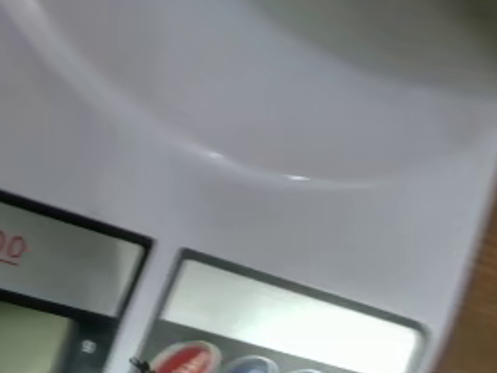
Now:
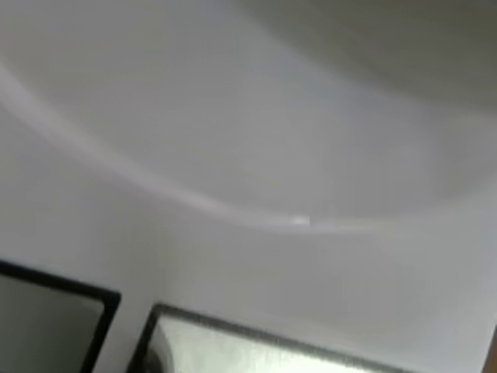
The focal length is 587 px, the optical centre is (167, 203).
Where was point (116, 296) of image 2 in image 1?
[151, 241]
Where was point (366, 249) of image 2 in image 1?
[354, 208]
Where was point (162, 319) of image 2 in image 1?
[187, 262]
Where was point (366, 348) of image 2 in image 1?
[354, 291]
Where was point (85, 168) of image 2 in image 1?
[127, 135]
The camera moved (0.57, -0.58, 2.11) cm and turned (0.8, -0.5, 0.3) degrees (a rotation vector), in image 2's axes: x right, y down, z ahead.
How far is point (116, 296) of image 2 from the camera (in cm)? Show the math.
Match in image 1: (151, 241)
Lens distortion: small
Corrected for the turn = (151, 241) rotated by (-0.8, 0.5, -0.3) degrees = (156, 249)
Shift in y = 249 - 296 = -47 px
Pixels from centre = 249 - 203 = 46 px
Depth = (focal length * move down - pixels from centre * move ahead) / shift = (587 * (-0.58) - 46 * 2.11) / (-47) = (-340.46 - 97.06) / (-47) = -437.52 / (-47) = 9.3 cm
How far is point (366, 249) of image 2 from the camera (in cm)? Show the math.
Match in image 1: (354, 208)
Lens distortion: small
Corrected for the turn = (354, 208) rotated by (-0.8, 0.5, -0.3) degrees = (360, 215)
Shift in y = 215 - 249 = -34 px
Pixels from centre = 215 - 203 = 12 px
Depth = (focal length * move down - pixels from centre * move ahead) / shift = (587 * (-0.58) - 12 * 2.11) / (-34) = (-340.46 - 25.32) / (-34) = -365.78 / (-34) = 10.8 cm
